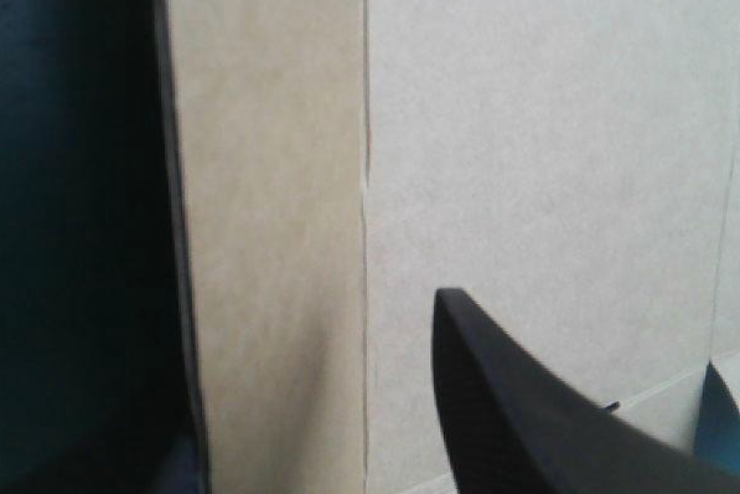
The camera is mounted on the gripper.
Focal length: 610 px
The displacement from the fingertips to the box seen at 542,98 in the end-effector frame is 6.6 cm right, 2.5 cm up and 9.7 cm forward.
